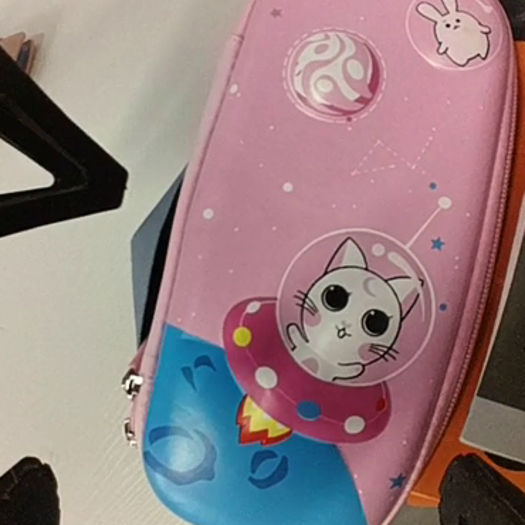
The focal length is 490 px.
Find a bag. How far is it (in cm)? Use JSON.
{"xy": [302, 361], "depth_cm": 14.5}
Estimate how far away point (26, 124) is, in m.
0.141
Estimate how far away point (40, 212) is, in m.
0.149
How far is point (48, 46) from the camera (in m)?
0.362
